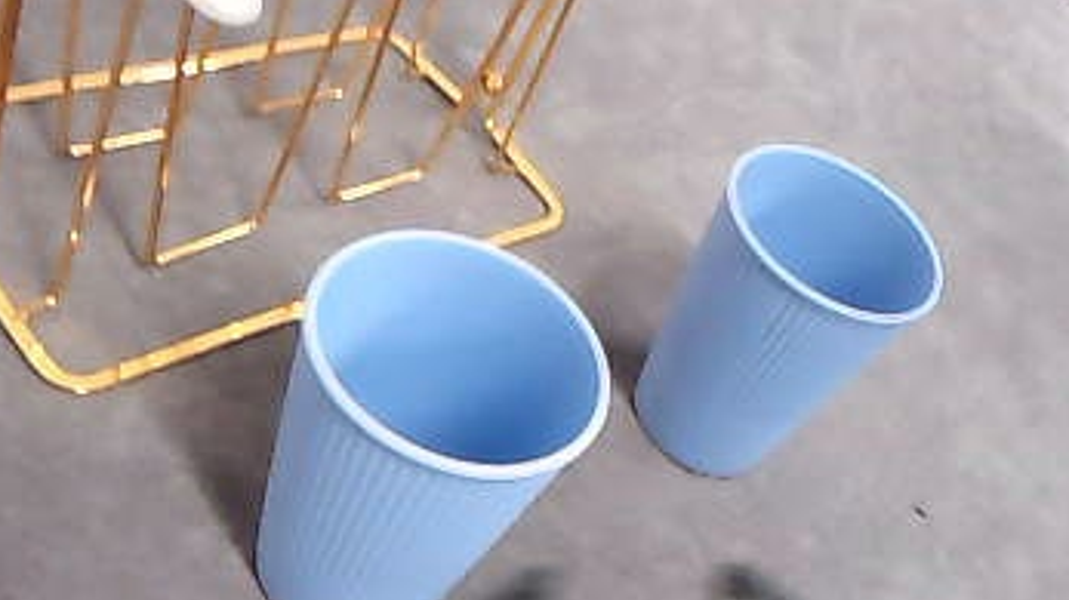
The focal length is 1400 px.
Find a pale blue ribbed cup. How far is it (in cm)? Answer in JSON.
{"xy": [445, 392], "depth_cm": 41.9}
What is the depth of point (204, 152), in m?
0.526
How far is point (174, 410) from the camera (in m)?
0.443
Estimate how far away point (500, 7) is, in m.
0.682
